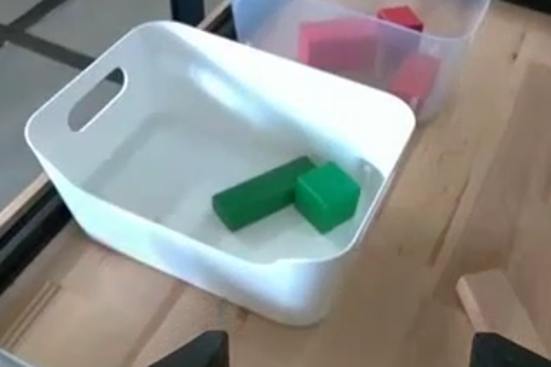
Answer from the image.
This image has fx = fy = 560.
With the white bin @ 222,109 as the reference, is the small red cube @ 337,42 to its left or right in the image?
right

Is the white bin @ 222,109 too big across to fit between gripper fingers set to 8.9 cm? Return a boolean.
True

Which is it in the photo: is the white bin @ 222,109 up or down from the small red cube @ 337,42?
down

